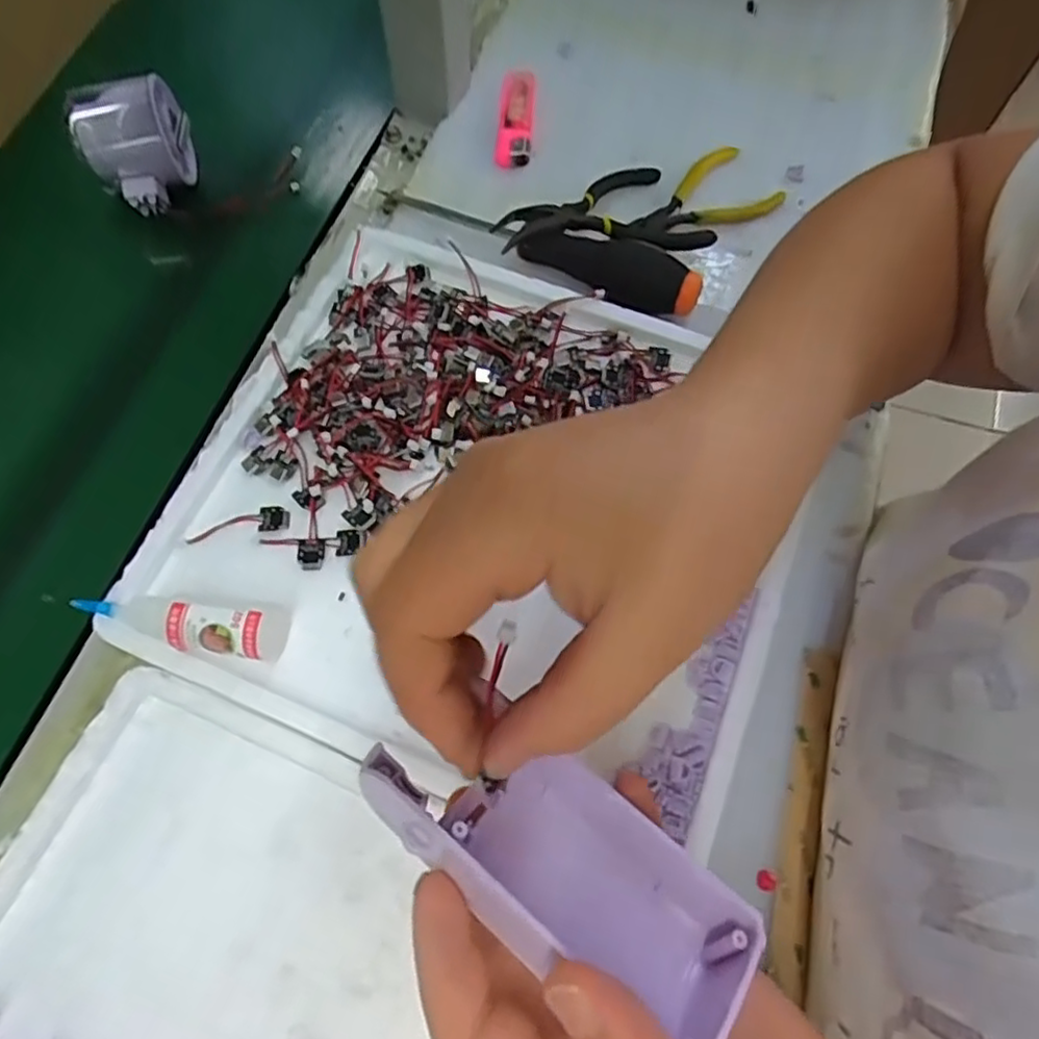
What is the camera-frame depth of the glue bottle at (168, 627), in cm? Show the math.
Edges: (69, 605), (290, 624)
Physical size across the line of sight ~ 9.3 cm
Size in the image = sqrt((290 - 69)**2 + (624 - 605)**2) = 222 px
Focal length ~ 680 px
Distance = focal length * physical size / size in the image = 680 * 9.3 / 222 = 28.5 cm
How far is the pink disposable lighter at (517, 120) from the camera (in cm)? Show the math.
Edges: (521, 71), (511, 168)
Physical size across the line of sight ~ 6.2 cm
Size in the image = sqrt((521 - 511)**2 + (168 - 71)**2) = 98 px
Distance = focal length * physical size / size in the image = 680 * 6.2 / 98 = 43.0 cm
